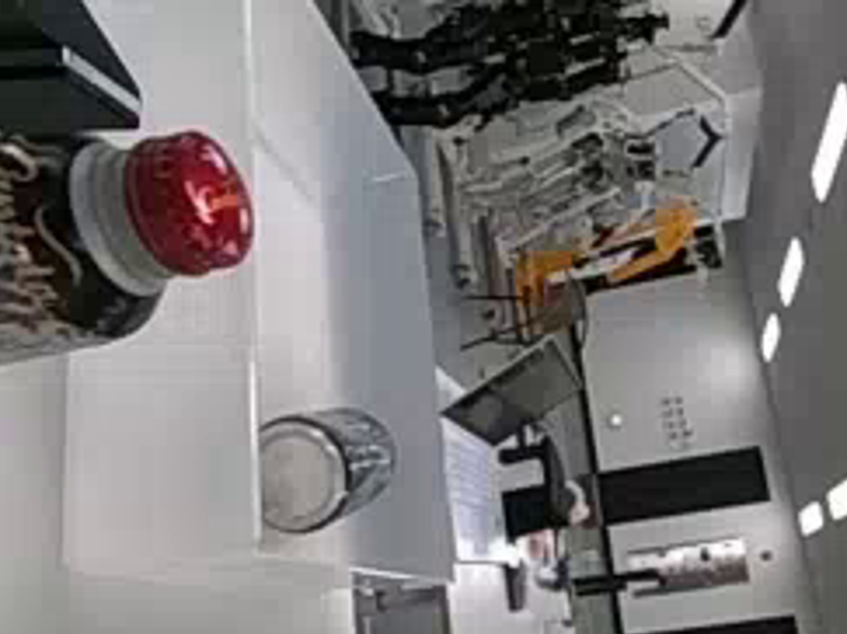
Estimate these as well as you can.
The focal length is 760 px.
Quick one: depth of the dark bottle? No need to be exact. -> ~8 in
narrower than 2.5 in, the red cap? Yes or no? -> yes
